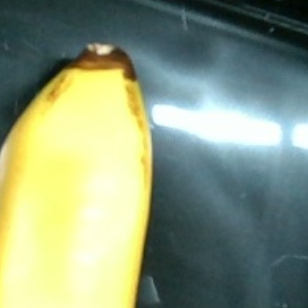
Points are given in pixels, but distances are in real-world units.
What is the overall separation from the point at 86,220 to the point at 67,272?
0.44 inches

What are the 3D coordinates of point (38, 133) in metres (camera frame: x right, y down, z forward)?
(-0.023, -0.004, 0.123)

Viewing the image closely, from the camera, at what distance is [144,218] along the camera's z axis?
0.130m

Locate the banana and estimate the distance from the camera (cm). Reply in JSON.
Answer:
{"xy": [62, 258], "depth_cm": 12.1}

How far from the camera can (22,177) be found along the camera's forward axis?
0.399ft

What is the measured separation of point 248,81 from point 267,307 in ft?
0.201

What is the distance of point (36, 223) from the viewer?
12.1cm

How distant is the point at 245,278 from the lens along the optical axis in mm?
169

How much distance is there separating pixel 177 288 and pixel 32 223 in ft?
0.192

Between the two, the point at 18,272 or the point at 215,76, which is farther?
the point at 215,76

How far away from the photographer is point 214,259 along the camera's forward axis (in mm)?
167

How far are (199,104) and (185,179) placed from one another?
2.0 cm

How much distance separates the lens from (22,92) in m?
0.155

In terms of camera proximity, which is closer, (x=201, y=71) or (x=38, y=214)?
(x=38, y=214)

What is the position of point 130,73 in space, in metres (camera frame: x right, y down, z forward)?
(-0.005, -0.017, 0.133)

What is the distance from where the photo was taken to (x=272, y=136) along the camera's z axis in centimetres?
16.9

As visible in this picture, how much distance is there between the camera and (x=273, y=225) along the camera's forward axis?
0.559 ft
